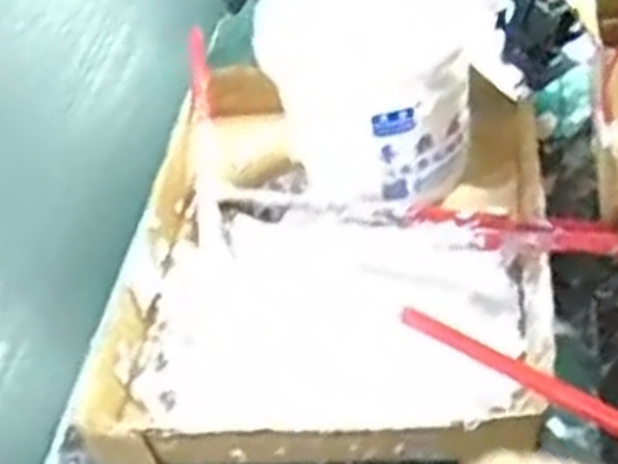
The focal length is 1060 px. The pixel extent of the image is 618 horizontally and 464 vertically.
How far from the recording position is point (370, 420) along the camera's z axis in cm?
56.0

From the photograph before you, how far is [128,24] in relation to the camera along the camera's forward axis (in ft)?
4.561

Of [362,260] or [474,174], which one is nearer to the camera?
[362,260]

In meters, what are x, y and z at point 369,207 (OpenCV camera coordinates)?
(0.036, -0.015, 0.637)

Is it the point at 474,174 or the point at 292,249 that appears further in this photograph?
the point at 474,174

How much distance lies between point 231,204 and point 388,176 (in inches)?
4.26

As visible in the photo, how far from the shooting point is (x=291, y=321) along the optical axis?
61.3 centimetres

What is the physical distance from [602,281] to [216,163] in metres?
0.270

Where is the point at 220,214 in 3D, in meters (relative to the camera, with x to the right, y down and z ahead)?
(-0.055, -0.011, 0.677)

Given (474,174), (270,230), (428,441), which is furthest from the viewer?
(474,174)

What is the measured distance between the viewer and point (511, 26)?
0.697 meters

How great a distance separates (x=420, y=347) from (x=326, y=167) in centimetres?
14.0

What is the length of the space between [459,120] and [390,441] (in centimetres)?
22.4

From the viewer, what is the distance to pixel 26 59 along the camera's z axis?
4.589ft

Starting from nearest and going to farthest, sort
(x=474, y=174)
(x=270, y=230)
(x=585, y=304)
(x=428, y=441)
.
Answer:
1. (x=428, y=441)
2. (x=585, y=304)
3. (x=270, y=230)
4. (x=474, y=174)

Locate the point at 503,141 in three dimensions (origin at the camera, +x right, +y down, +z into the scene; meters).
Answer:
(0.128, -0.060, 0.702)

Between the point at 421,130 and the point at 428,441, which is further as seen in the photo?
the point at 421,130

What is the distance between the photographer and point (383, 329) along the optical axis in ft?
1.943

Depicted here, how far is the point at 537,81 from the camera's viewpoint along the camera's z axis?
2.279ft

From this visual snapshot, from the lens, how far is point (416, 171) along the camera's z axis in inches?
25.22

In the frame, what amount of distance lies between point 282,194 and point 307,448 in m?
0.204

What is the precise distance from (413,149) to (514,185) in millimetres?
80

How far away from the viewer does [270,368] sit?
23.44 inches
